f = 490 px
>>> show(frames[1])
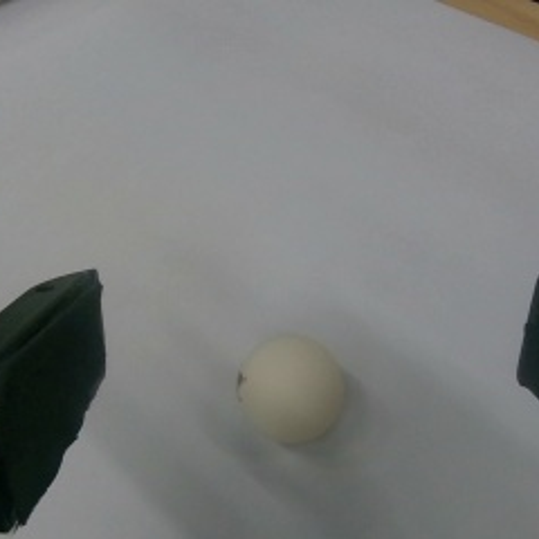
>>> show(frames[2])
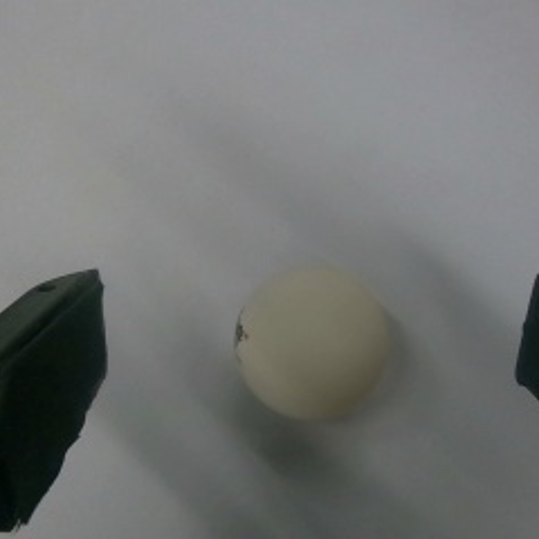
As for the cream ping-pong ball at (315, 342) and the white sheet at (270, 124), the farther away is the white sheet.
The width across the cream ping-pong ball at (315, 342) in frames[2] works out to 3.9cm.
